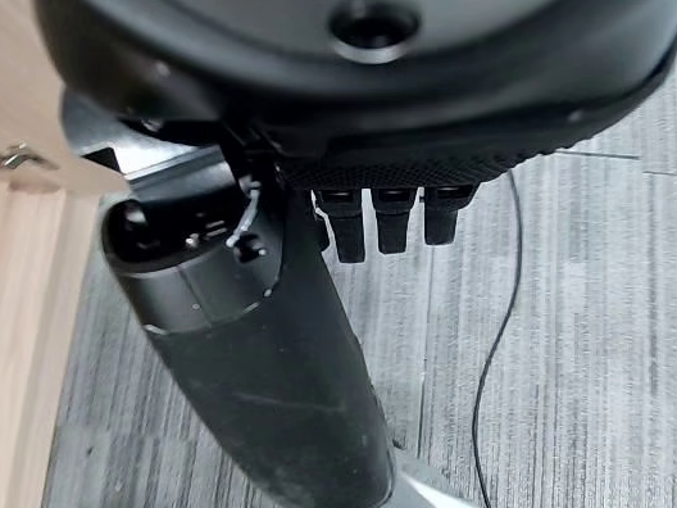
In this image, the depth of the surface at 313,228 is roughly 3.3 inches.
Seen from the camera, the surface at 136,214 lies at a depth of 2.7 inches.
Between the surface at 64,429 and the surface at 400,490, the lens is nearest to the surface at 400,490.
